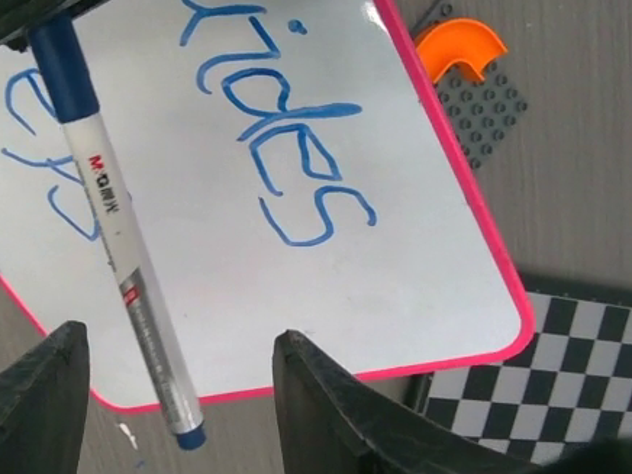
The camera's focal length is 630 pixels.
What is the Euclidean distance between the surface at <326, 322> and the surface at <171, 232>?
Approx. 9.5 cm
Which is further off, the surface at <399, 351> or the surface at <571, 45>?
The surface at <571, 45>
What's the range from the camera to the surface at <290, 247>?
Approx. 31.6 cm
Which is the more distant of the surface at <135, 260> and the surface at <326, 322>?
The surface at <326, 322>
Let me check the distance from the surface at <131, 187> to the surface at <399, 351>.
Approx. 16.3 cm
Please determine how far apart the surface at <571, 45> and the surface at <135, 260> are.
Approx. 55.1 cm
